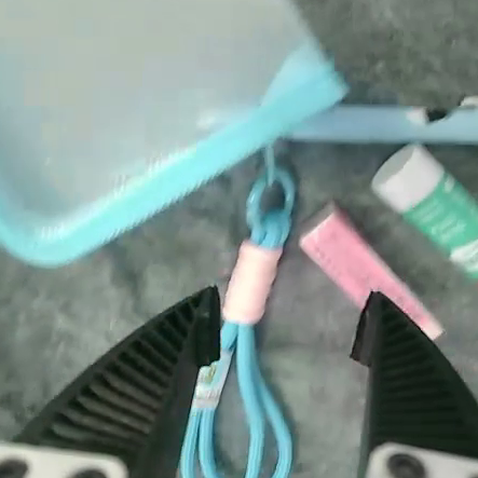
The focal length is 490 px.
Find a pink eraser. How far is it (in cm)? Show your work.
Position in the image: (366, 269)
Edge pixels: (353, 302), (389, 267)
Span in the image = √((389 − 353)² + (302 − 267)²) = 50 px
True span ≈ 1.8 cm
Distance from the camera = focal length × true span / span in the image = 490 × 1.8 / 50 = 17.6 cm
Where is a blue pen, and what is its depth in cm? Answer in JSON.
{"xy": [464, 126], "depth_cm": 15.9}
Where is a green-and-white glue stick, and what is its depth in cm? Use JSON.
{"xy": [475, 239], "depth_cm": 15.6}
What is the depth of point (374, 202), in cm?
17.2
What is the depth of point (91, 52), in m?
0.16
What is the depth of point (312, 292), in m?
0.18
